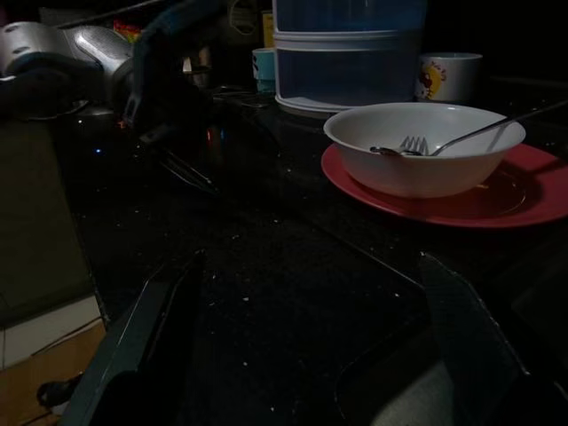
What depth would a depth sensor at the camera report for the spot at pixel x=130, y=276 (mm)? Return JSON.
Answer:
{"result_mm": 229}
Looking at this photo, what's the depth of the spot at pixel x=213, y=350 (mm)? Return JSON.
Answer:
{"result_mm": 177}
which one is more distant the spot at pixel x=461, y=382 or the spot at pixel x=216, y=240
Return JSON.
Answer:
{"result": "spot at pixel x=216, y=240"}
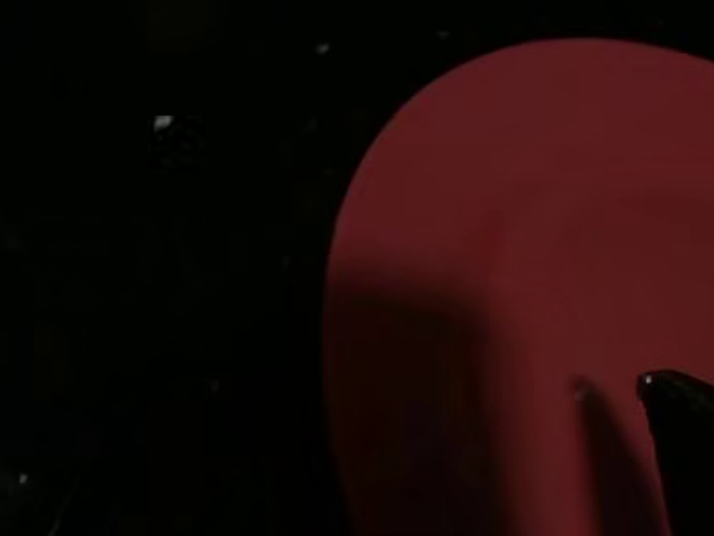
What depth would a depth sensor at the camera report for the spot at pixel x=673, y=314 (mm)? Return JSON.
Answer:
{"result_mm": 155}
Looking at this photo, what's the depth of the spot at pixel x=638, y=97 (mm)? Return JSON.
Answer:
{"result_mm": 192}
which one is more distant the spot at pixel x=584, y=175 or the spot at pixel x=540, y=481
Return JSON.
Answer:
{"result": "spot at pixel x=584, y=175"}
